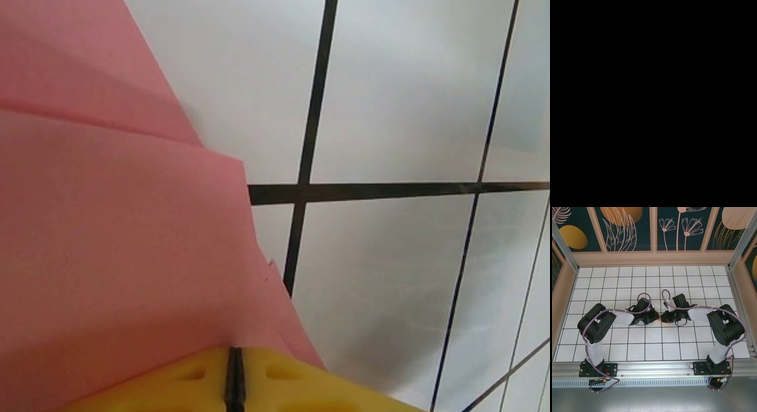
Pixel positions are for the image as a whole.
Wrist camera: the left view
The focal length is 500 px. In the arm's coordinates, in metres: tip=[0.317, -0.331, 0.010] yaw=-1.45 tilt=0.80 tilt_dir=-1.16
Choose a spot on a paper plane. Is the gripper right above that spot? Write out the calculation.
Paper plane: at (19, 262)
Spot straight below the gripper: (225, 363)
Gap right in the picture ≈ -0.036 m
Gap up in the picture ≈ 0.032 m
Picture right, in the arm's axes = (cos(yaw), sin(yaw)) = (cos(-1.45), sin(-1.45)) = (0.121, -0.993)
Picture up, in the arm's axes = (-sin(yaw), cos(yaw)) = (0.993, 0.121)
Move = gap right × picture right + gap up × picture up = -0.036 × (0.121, -0.993) + 0.032 × (0.993, 0.121) = (0.027, 0.040) m
New position = tip + move = (0.317, -0.331) + (0.027, 0.040) = (0.344, -0.291) m
Distance to move = √(0.027² + 0.040²) = 0.048 m
Lined up (within 0.02 m)? 0.048 ≥ 0.02, so no
